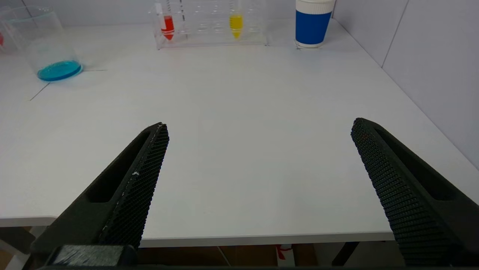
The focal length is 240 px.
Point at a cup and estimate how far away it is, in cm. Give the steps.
Position in the image: (32, 24)
Edge pixels: (23, 52), (63, 31)
Size in the image = √((63 − 23)² + (52 − 31)²) = 45 px
True size ≈ 6.9 cm
Distance from the camera = focal length × true size ÷ size in the image = 240 × 6.9 ÷ 45 = 36.8 cm
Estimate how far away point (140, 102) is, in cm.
36.8
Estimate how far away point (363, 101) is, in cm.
35.8
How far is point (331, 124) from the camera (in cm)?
32.1
